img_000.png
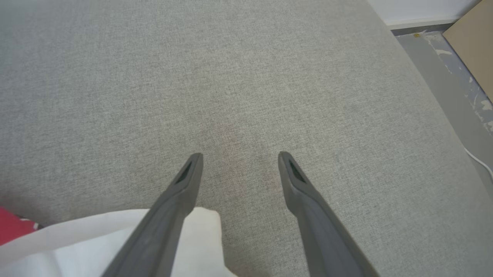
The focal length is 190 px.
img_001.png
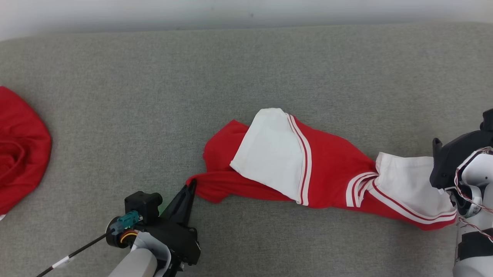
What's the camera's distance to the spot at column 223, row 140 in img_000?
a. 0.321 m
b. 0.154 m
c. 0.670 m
b
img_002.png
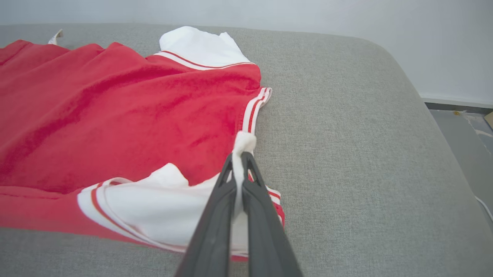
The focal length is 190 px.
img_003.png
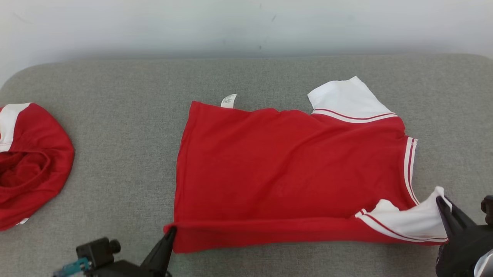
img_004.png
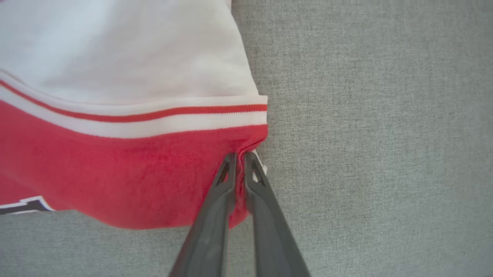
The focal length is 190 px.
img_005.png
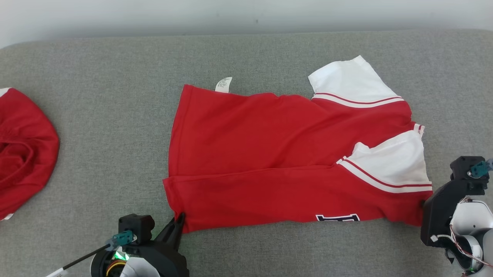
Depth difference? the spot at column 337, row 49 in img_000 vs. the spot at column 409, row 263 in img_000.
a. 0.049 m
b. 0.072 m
a
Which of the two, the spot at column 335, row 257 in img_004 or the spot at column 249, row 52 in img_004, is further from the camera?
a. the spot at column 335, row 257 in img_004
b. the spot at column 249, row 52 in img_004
a
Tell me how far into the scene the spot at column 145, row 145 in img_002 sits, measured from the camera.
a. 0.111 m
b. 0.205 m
b
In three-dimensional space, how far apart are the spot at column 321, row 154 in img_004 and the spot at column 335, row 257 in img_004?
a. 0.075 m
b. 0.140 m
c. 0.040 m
a
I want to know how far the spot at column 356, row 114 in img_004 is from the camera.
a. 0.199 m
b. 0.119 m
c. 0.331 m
b
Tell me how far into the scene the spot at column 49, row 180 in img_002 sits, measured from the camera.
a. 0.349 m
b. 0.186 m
b
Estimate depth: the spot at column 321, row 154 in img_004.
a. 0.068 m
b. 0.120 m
b
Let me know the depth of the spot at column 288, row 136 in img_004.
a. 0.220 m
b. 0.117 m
b
